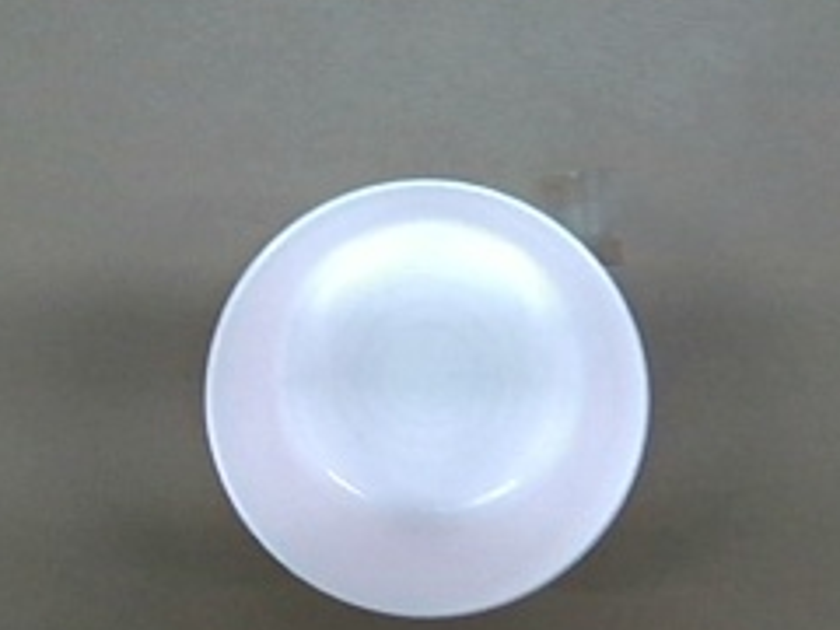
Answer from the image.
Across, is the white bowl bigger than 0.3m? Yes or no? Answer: no
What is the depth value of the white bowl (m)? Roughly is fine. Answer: 0.41m
